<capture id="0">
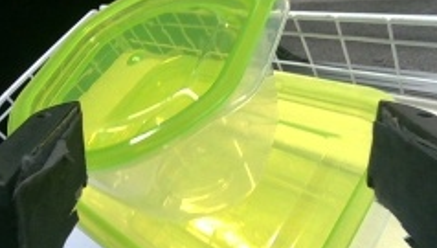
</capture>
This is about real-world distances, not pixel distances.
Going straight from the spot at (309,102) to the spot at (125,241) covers 0.100 meters.
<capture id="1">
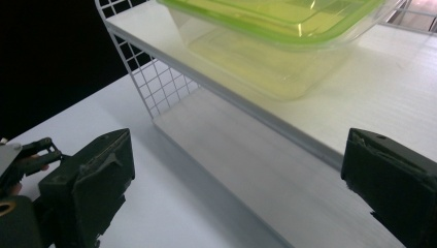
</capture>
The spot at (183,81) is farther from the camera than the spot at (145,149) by 0.111 meters.
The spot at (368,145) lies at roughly 0.078 meters from the camera.
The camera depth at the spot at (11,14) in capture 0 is 1.112 meters.
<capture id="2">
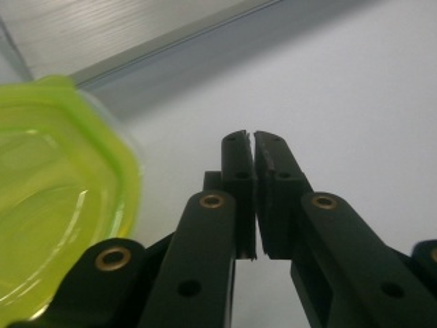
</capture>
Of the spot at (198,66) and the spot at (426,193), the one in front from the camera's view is the spot at (426,193).
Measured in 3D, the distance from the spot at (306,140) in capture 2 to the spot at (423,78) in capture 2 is 0.112 meters.
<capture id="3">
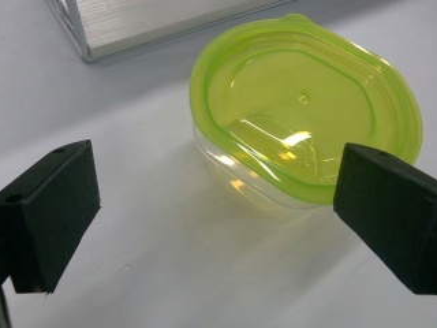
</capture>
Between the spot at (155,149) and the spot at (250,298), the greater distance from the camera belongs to the spot at (155,149).
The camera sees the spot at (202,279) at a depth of 0.149 meters.
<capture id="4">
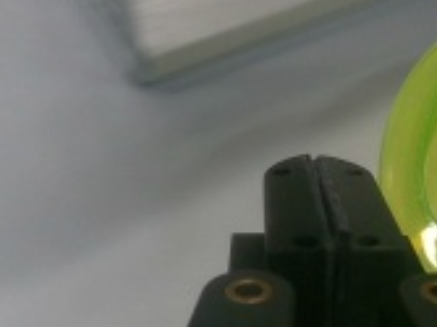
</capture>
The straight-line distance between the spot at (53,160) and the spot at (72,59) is 0.042 meters.
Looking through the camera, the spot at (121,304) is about 0.150 meters away.
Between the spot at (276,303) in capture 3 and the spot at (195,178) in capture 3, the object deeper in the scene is the spot at (195,178) in capture 3.
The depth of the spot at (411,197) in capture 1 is 0.063 meters.
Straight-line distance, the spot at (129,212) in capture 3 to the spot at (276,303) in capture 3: 0.089 meters.
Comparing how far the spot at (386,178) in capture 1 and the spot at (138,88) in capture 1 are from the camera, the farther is the spot at (138,88) in capture 1.
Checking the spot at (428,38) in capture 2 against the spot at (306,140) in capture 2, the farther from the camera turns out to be the spot at (428,38) in capture 2.
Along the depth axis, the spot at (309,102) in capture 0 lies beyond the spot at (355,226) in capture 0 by 0.052 meters.
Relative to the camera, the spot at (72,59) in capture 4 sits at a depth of 0.201 meters.
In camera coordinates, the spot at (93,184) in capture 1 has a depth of 0.065 meters.
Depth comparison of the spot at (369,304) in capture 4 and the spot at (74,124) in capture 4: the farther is the spot at (74,124) in capture 4.
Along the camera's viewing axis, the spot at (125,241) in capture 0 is 0.166 meters out.
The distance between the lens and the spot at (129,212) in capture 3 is 0.160 meters.
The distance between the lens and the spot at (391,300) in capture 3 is 0.161 meters.
